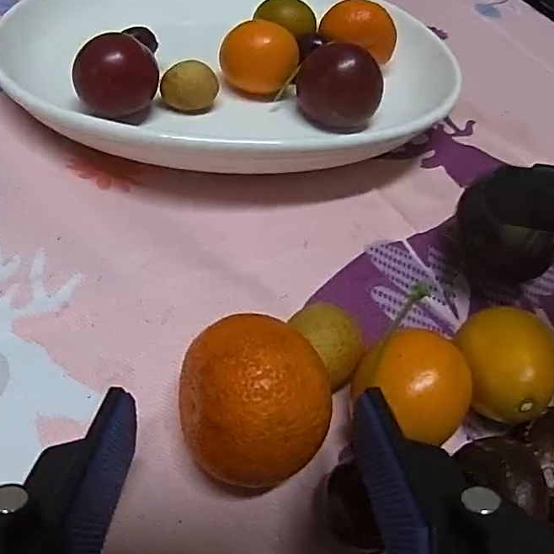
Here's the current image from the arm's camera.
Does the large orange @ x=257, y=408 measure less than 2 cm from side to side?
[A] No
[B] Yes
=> A
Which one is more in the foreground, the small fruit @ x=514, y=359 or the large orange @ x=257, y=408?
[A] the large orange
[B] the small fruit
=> A
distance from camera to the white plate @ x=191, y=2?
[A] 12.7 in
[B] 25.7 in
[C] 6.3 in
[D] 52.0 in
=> A
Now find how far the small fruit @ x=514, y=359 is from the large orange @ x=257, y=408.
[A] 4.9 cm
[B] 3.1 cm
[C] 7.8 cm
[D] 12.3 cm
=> C
